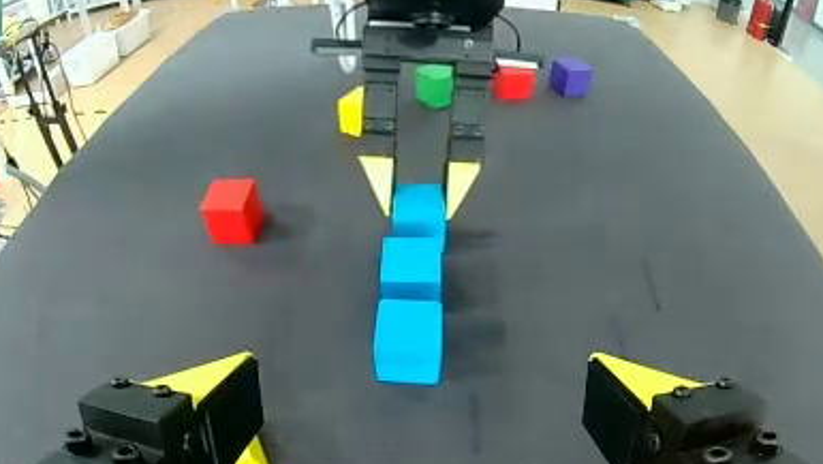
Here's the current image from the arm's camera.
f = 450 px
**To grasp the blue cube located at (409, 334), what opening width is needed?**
around 1.1 inches

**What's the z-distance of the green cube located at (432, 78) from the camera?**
around 15.4 inches

